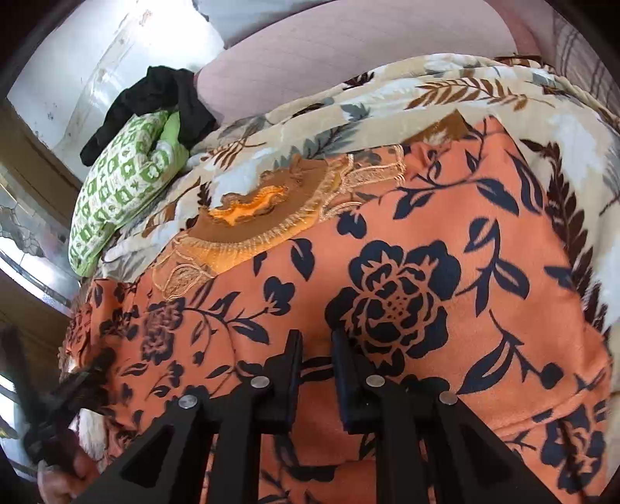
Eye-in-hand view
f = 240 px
The spot at (408, 333) is at a depth of 109 millimeters.
Of the spot at (299, 208) and the cushion @ (116, 194), the one farther from the camera is the cushion @ (116, 194).
Between the spot at (131, 345) and the spot at (365, 430), the one that lies farther from the camera is the spot at (131, 345).
In this photo, of the spot at (362, 381) and the spot at (319, 384), the more distant one is the spot at (319, 384).
The camera is separated from the spot at (462, 425) by 51 millimeters.
